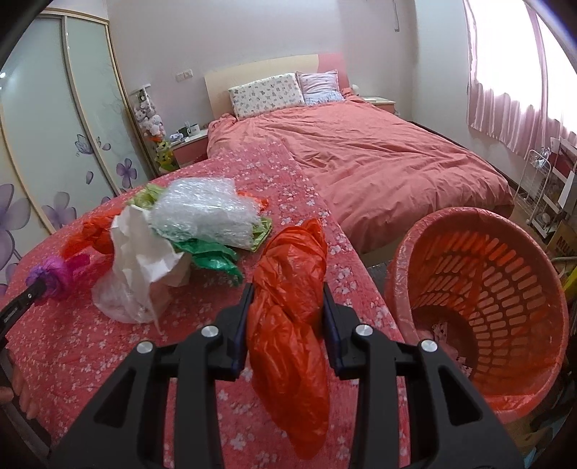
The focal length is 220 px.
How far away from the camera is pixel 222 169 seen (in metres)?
0.411

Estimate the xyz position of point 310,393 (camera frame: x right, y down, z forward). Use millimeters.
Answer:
(9, 62, 72)

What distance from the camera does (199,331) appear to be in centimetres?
7.4

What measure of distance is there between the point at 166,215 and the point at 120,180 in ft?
6.603

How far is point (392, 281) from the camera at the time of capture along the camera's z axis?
0.195 m

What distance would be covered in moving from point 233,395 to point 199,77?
2544mm

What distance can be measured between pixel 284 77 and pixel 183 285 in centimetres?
227.2

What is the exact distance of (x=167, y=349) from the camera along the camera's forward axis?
68 mm

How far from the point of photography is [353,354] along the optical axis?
0.069 m

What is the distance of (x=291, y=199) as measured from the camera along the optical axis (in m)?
0.297

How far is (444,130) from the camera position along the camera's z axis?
2.052 m

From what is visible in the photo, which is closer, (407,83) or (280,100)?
(280,100)

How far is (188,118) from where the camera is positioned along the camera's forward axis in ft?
6.537

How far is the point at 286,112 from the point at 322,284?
6.596 ft

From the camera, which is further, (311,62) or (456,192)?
(311,62)

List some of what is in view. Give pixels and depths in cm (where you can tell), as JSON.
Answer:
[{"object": "tilted orange slatted basket", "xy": [505, 281]}, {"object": "coral duvet", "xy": [379, 152], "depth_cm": 95.6}]

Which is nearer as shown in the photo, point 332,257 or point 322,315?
point 322,315

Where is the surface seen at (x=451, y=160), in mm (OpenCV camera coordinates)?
(781, -364, 799)
